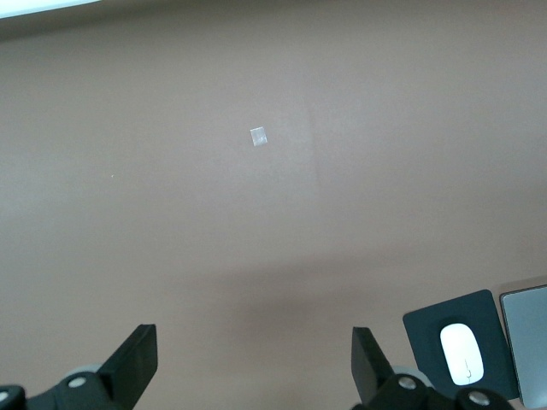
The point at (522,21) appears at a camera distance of 55.1 centimeters.
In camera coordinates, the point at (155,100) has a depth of 59.3 centimeters.
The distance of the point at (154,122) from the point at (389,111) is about 41.7 centimeters.
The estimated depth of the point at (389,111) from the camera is 57.3 centimeters.
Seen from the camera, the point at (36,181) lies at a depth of 61.4 centimeters.
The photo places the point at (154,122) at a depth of 59.6 centimeters.
